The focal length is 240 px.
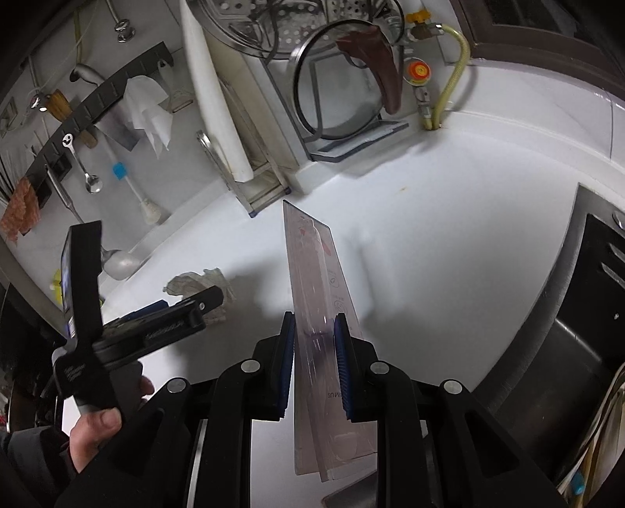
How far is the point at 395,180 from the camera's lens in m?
0.298

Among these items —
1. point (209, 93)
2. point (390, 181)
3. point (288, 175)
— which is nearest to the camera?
point (209, 93)

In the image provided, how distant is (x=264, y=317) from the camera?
0.221m

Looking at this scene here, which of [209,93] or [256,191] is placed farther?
[256,191]

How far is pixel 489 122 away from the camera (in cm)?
27.6

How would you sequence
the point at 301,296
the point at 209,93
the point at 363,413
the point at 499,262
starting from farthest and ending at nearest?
the point at 209,93
the point at 499,262
the point at 301,296
the point at 363,413

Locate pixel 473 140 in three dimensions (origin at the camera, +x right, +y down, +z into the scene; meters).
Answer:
(0.278, -0.220, 0.306)

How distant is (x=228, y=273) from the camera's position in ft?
0.968

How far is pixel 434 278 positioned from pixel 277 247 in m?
0.184

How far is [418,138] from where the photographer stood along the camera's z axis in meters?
0.372

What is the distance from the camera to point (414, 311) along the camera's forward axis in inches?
6.59

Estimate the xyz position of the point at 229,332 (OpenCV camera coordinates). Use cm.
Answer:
(-8.5, 6.6, 22.5)

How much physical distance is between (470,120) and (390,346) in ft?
1.399

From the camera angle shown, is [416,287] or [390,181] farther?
[390,181]

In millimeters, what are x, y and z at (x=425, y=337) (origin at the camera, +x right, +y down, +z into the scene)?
(78, 49, 150)

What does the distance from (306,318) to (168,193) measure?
0.536m

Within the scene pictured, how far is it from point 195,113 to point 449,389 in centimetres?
59.5

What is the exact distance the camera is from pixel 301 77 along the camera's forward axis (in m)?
0.204

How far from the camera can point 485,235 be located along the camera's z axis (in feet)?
0.597

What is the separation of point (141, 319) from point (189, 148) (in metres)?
0.480

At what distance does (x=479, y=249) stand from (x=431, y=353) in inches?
4.16

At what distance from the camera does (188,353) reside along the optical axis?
225 millimetres

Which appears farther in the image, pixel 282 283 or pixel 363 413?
pixel 282 283
